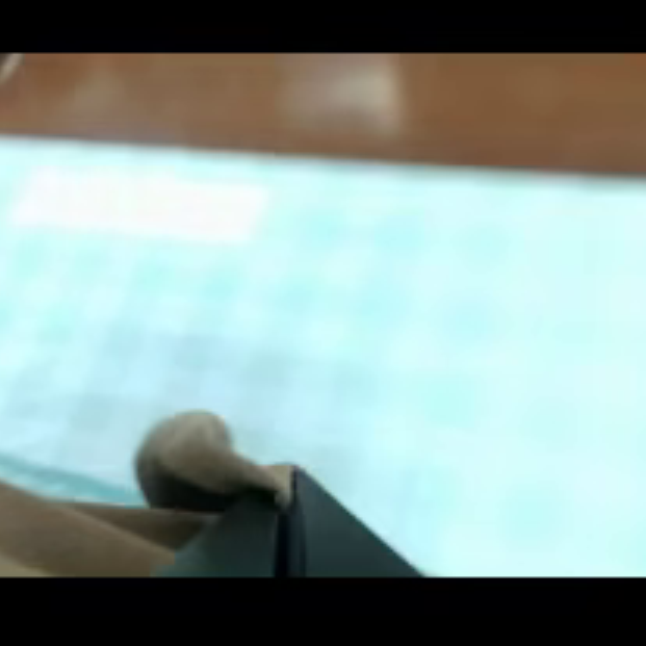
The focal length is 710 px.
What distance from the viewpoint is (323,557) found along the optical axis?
0.14m

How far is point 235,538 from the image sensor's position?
14.6 cm

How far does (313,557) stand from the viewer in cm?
14.9

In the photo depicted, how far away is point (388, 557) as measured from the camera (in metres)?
0.14
